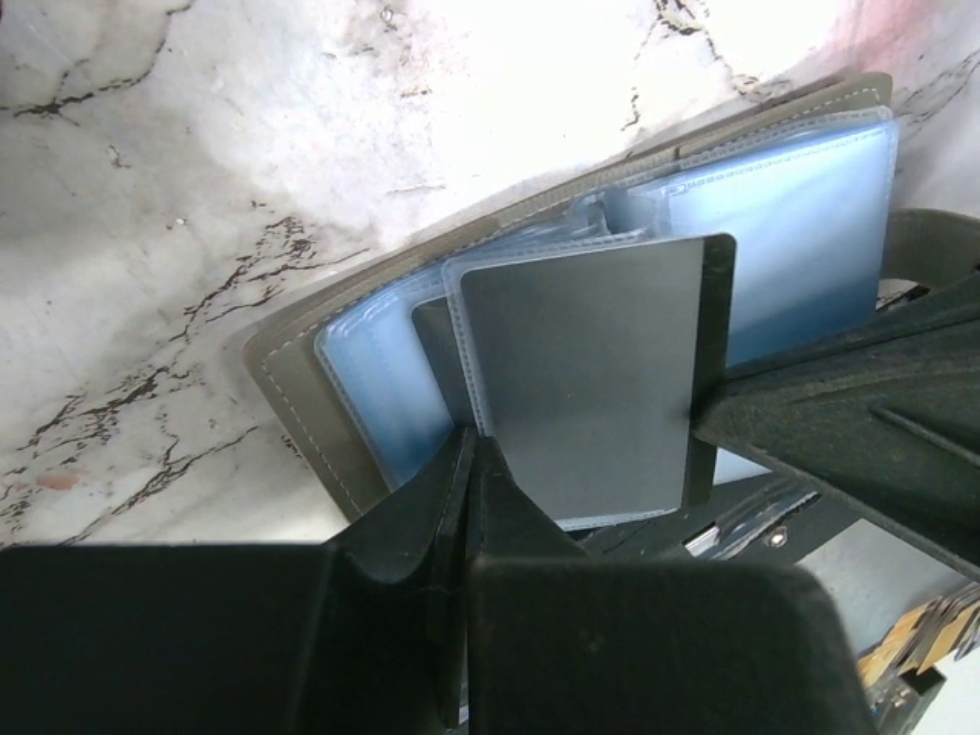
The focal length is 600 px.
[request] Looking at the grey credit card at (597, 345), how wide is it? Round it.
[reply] 6 centimeters
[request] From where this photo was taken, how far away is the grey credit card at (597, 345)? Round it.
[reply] 13 centimeters
